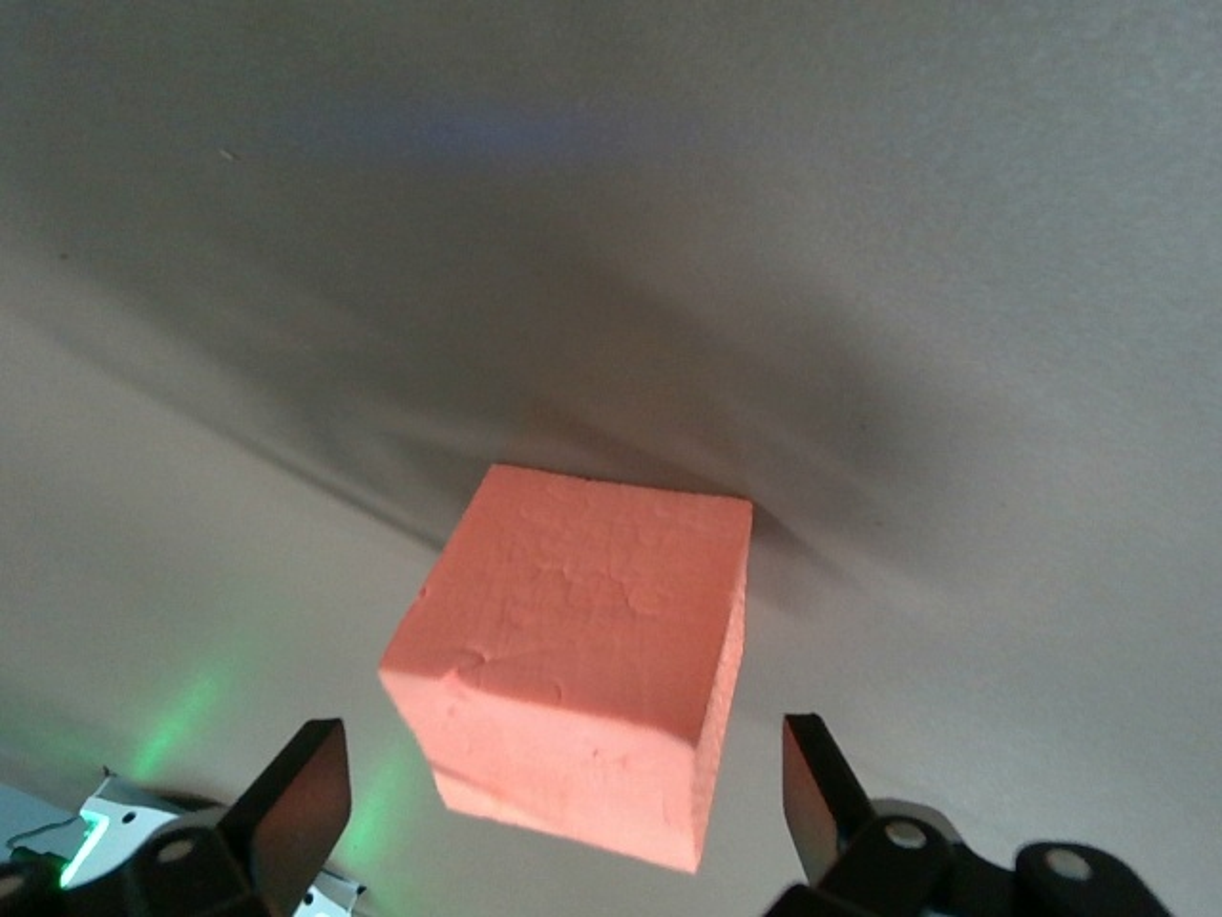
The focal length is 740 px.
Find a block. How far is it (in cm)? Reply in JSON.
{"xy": [558, 669], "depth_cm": 13.6}
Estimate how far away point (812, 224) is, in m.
0.123
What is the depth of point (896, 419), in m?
0.143
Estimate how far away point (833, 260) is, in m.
0.126
